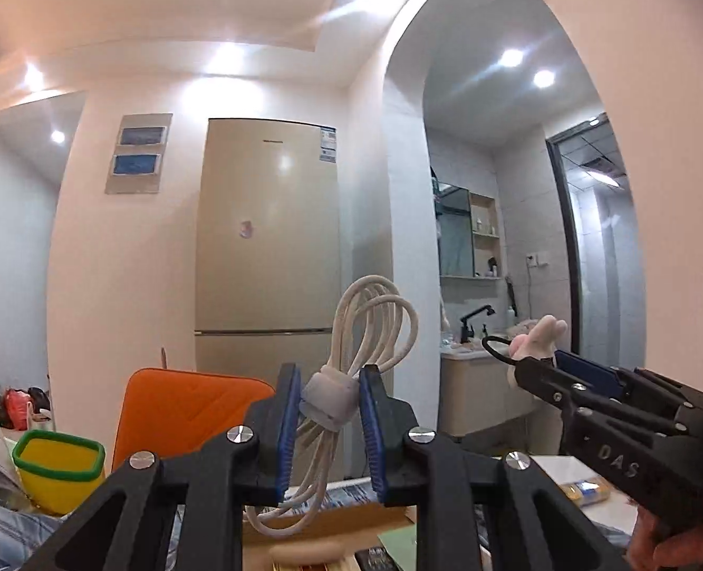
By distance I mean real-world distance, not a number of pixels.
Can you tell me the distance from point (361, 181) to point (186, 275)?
103.2cm

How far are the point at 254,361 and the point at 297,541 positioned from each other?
79.1 cm

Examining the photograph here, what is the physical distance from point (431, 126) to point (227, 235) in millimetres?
1771

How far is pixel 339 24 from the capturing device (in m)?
1.312

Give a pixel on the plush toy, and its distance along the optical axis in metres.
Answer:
(540, 338), 0.174 metres

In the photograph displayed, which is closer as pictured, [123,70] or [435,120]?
[123,70]

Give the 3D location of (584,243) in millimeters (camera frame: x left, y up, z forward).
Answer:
(-2525, 449, 2811)

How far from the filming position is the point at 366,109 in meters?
1.613

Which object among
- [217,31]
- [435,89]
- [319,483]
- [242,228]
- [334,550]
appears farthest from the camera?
[435,89]

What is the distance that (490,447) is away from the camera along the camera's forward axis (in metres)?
2.028

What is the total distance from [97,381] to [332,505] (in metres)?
1.497

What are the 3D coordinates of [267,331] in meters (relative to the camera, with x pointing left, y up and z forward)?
(0.287, -0.157, 1.074)

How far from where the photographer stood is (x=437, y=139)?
6.993 ft

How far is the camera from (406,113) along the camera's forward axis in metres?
1.485

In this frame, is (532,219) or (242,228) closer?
(242,228)

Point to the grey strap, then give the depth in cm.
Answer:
[329, 404], 11.6 cm

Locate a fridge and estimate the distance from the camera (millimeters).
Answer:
[269, 254], 1102 millimeters

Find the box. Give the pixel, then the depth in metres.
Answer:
(327, 523), 0.323 metres

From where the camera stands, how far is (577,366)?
0.559 feet

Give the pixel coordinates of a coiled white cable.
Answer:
(374, 328)

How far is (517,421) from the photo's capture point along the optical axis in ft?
6.436

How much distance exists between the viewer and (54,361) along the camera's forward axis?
1.121m

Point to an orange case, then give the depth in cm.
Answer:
(190, 412), 51.5 cm
